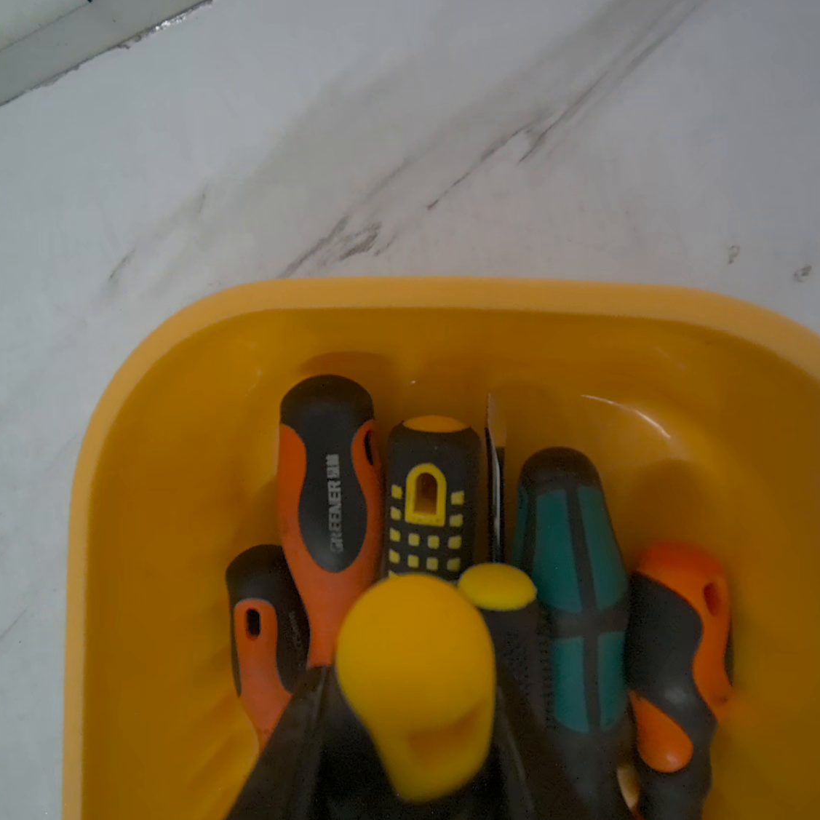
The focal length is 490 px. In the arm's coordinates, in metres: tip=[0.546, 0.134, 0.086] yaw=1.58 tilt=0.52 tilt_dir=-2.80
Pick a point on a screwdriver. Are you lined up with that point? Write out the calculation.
Screwdriver: at (331, 465)
Spot straight below the gripper: (410, 691)
Offset right in the image ≈ -0.026 m
Offset up in the image ≈ 0.039 m
Image right, in the arm's axes = (cos(yaw), sin(yaw)) = (cos(1.58), sin(1.58)) = (-0.009, 1.000)
Image up, in the arm's axes = (-sin(yaw), cos(yaw)) = (-1.000, -0.009)
Move = offset right * image right + offset up * image up = -0.026 * (-0.009, 1.000) + 0.039 * (-1.000, -0.009) = (-0.039, -0.026) m
Goal = tip + move = (0.546, 0.134) + (-0.039, -0.026) = (0.507, 0.108) m
Length of the move = sqrt((-0.039)^2 + (-0.026)^2) = 0.047 m
Lined up (within 0.02 m)? 0.047 >= 0.02, so no
